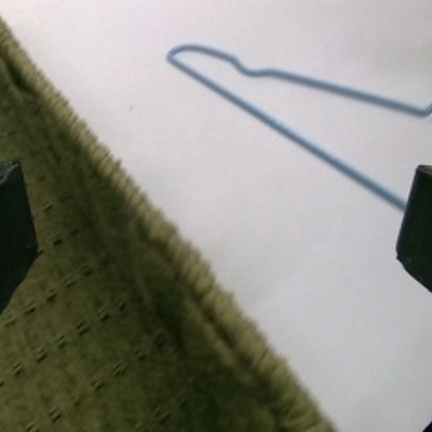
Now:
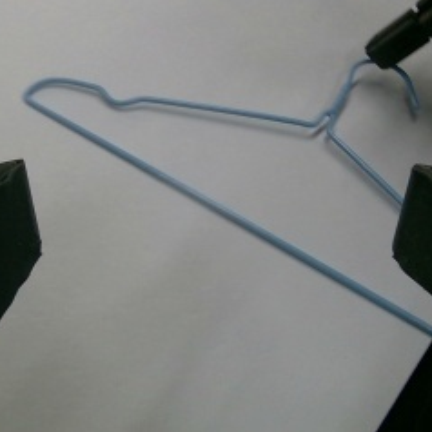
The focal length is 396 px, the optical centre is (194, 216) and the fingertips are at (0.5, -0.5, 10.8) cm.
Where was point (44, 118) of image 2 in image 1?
[185, 74]
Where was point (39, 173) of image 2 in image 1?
[184, 117]
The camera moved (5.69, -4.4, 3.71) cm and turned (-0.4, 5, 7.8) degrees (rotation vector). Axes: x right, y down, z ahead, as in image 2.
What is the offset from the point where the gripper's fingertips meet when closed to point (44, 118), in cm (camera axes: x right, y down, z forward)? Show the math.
Same point in image 1: (185, 74)
Lens distortion: small
With the camera's turn undone = (185, 74) rotated by (0.4, -5, -7.8) degrees = (131, 75)
Parallax in x = 131 - 44 = 87 px
Pixels from centre = 131 - 194 = -63 px
Depth = (focal length * move right - pixels from centre * move ahead) / parallax = (396 * 5.69 - (-63) * 3.71) / 87 = (2253.24 - (-233.73)) / 87 = 2486.97 / 87 = 28.6 cm
Right of the camera = (x - centre x) * depth / focal length = (44 - 194) * 28.6 / 396 = -10.8 cm
Down from the camera = (y - centre y) * depth / focal length = (118 - 216) * 28.6 / 396 = -7.1 cm
From the fingertips = (right, down, depth) - fingertips = (-10.8, -7.1, 28.6) - (0.5, -0.5, 10.8) = (-11.3, -6.6, 17.8) cm
Between the fingers? no
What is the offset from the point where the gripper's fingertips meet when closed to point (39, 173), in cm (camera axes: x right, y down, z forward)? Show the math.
Same point in image 1: (184, 117)
Lens distortion: small
With the camera's turn undone = (184, 117) rotated by (0.4, -5, -7.8) degrees = (136, 118)
Parallax in x = 136 - 39 = 97 px
Pixels from centre = 136 - 194 = -58 px
Depth = (focal length * move right - pixels from centre * move ahead) / parallax = (396 * 5.69 - (-58) * 3.71) / 97 = (2253.24 - (-215.18)) / 97 = 2468.42 / 97 = 25.4 cm
Right of the camera = (x - centre x) * depth / focal length = (39 - 194) * 25.4 / 396 = -9.9 cm
Down from the camera = (y - centre y) * depth / focal length = (173 - 216) * 25.4 / 396 = -2.8 cm
From the fingertips = (right, down, depth) - fingertips = (-9.9, -2.8, 25.4) - (0.5, -0.5, 10.8) = (-10.4, -2.3, 14.6) cm
Between the fingers? no
